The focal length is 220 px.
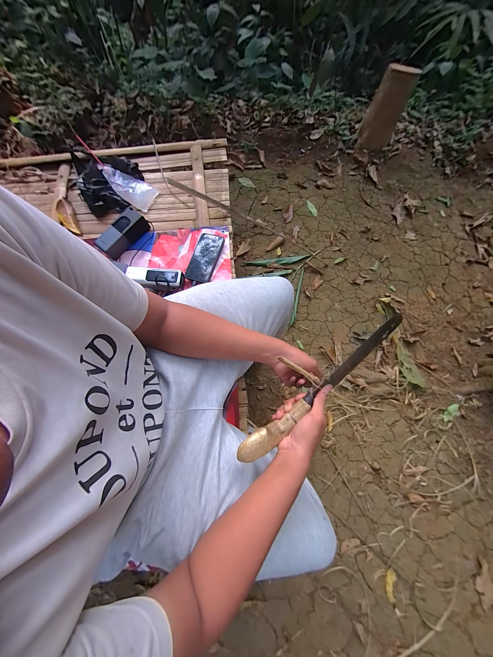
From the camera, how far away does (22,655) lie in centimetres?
13.9

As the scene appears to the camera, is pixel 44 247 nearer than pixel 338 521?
Yes

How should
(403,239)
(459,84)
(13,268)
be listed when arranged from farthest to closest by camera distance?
(459,84) > (403,239) > (13,268)

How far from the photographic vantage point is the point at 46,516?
17.4 centimetres

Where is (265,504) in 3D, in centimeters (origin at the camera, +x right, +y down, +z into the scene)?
(2.9, 27.1, 33.3)

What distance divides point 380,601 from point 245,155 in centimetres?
221.7

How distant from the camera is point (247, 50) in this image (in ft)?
4.040

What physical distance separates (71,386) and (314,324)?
101.4 centimetres

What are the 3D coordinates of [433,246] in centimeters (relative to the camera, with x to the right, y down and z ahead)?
(105.1, -46.0, 121.8)

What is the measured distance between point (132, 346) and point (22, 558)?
217 millimetres

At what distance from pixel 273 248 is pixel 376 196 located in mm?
721

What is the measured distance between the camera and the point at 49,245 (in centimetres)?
20.8

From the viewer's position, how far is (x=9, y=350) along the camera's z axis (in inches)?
7.13

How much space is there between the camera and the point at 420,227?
1.241 metres

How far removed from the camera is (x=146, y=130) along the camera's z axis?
4.498 ft

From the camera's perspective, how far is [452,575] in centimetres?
82.1

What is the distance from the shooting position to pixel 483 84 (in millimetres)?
1461

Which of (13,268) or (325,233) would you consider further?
(325,233)

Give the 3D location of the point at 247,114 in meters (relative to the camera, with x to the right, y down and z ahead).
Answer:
(0.007, -1.431, 1.446)

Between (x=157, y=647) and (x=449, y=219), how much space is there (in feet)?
6.209

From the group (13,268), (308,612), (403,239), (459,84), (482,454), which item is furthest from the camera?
(459,84)

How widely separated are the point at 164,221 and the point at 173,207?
0.194ft

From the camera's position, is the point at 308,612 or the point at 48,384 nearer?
the point at 48,384
